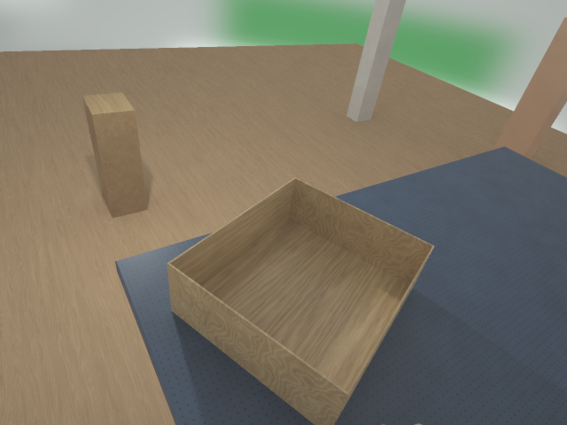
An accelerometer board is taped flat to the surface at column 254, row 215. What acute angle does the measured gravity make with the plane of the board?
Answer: 0°
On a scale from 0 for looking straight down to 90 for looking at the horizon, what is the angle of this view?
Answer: 52°
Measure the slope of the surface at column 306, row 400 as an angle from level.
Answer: 90°
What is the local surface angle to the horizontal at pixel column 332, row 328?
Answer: 0°
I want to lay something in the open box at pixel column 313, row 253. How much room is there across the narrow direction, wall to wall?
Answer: 10.3 in
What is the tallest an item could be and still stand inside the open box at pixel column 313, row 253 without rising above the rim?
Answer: 3.8 in
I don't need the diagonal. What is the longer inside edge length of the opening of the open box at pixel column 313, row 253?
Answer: 11.5 in
